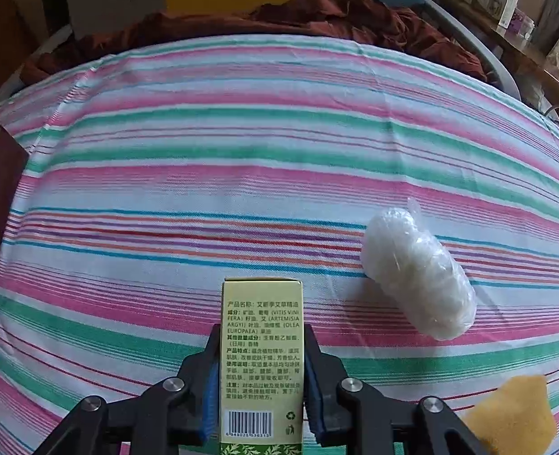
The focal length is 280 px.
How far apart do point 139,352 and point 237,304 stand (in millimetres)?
75

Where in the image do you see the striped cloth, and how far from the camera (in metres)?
(223, 178), 0.177 metres

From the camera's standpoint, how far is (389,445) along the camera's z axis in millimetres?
49

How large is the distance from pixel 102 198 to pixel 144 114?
90 millimetres

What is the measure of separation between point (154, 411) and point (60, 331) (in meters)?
0.122

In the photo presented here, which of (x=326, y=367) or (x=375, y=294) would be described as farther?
(x=375, y=294)

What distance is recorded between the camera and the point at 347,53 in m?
0.264

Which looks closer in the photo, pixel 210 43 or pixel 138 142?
pixel 138 142

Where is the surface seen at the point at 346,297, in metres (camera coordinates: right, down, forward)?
(0.037, 0.037, 0.144)

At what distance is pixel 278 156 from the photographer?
187 mm

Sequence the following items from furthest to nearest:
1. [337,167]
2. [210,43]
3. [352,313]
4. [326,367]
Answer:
[210,43] > [337,167] > [352,313] > [326,367]

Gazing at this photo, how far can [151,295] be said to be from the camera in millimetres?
139

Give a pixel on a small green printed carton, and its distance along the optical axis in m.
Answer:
[262, 367], 0.087 m

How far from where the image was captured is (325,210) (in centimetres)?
16.8

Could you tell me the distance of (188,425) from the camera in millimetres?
59

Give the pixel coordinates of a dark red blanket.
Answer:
(312, 16)

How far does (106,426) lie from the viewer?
0.052m

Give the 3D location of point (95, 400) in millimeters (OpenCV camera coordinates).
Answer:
(-55, 51, 57)

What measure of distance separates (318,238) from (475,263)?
0.115 metres

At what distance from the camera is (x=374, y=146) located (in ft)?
0.643
